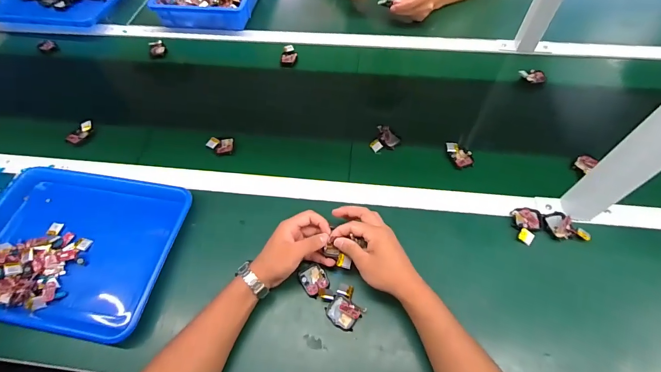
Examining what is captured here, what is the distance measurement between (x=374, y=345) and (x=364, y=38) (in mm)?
670

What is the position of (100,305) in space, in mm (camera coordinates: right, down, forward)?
(-342, 178, 497)

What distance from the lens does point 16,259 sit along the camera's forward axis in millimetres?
518

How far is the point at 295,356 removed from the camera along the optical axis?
0.46 metres

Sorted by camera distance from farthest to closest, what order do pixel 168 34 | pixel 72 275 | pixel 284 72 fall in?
1. pixel 168 34
2. pixel 284 72
3. pixel 72 275

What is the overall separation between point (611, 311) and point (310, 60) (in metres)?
0.72

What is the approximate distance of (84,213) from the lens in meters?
0.59

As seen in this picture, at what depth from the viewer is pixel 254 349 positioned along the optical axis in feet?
1.50

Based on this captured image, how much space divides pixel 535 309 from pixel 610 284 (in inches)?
4.78

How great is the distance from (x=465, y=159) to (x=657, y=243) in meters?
0.30

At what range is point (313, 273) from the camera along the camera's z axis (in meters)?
0.51

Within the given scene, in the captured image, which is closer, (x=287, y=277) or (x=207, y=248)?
(x=287, y=277)

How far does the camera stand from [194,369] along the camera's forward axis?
0.41m

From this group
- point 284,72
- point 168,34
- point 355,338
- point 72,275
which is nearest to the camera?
point 355,338

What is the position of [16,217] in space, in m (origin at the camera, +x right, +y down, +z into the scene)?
(-0.541, 0.054, 0.576)

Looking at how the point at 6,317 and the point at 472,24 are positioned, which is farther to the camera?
the point at 472,24

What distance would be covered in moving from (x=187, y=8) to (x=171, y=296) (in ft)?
2.26

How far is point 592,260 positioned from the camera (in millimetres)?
503

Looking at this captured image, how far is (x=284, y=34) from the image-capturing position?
2.568 feet

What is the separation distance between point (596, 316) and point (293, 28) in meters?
0.90

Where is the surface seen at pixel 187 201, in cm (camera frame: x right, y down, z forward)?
(-23.8, 2.6, 55.6)

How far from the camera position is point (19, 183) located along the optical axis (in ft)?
1.92

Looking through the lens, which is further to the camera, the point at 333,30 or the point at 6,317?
the point at 333,30
